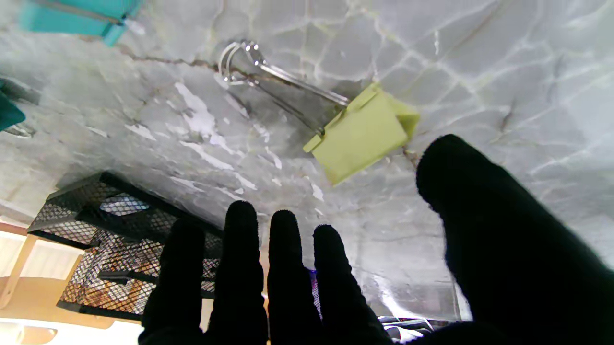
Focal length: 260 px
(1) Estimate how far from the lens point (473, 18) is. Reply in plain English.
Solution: In this image, the depth of point (473, 18) is roughly 8.2 cm.
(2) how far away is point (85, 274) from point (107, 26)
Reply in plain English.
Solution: The distance of point (107, 26) from point (85, 274) is about 24.4 cm.
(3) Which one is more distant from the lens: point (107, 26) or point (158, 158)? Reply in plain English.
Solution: When point (107, 26) and point (158, 158) are compared by camera distance, the farther is point (158, 158).
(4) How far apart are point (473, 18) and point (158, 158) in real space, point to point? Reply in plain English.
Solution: The direct distance between point (473, 18) and point (158, 158) works out to 18.4 cm.
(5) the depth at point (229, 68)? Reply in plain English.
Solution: The depth at point (229, 68) is 10.9 cm.
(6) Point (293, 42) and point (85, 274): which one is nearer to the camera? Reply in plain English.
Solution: Of point (293, 42) and point (85, 274), the lower depth value goes to point (293, 42).
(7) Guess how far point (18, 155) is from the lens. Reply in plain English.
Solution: In this image, the depth of point (18, 155) is roughly 19.5 cm.
